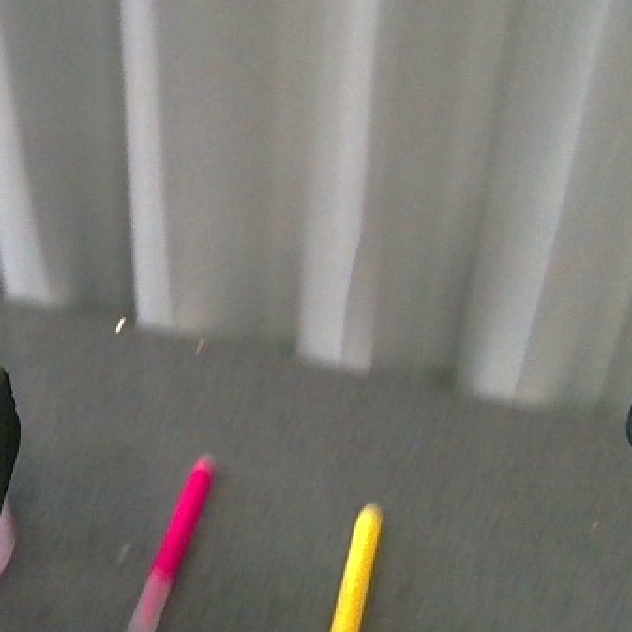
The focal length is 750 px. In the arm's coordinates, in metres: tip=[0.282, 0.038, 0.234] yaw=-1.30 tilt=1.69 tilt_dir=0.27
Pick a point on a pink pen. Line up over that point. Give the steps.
Pink pen: at (179, 535)
Spot straight below the gripper: below the picture
Error right in the picture: about -0.053 m
Error up in the picture: about 0.281 m
Picture right, in the arm's axes = (cos(yaw), sin(yaw)) = (cos(-1.30), sin(-1.30)) = (0.267, -0.964)
Picture up, in the arm's axes = (-sin(yaw), cos(yaw)) = (0.964, 0.267)
Move = error right * picture right + error up * picture up = -0.053 * (0.267, -0.964) + 0.281 * (0.964, 0.267) = (0.257, 0.126) m
Target = tip + move = (0.282, 0.038) + (0.257, 0.126) = (0.539, 0.164) m
Length of the move = sqrt(0.257^2 + 0.126^2) = 0.286 m
Lined up before the move (within 0.02 m)? 0.286 >= 0.02, so no
